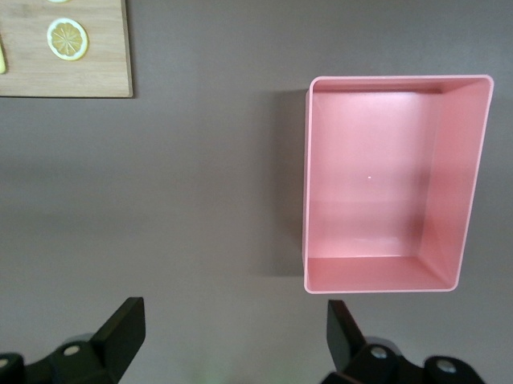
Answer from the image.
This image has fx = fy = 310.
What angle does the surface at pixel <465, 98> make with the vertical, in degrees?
2

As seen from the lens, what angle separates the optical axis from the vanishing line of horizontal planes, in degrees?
75

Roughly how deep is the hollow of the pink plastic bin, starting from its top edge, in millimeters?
97

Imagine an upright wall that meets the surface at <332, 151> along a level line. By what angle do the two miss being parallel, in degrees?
90

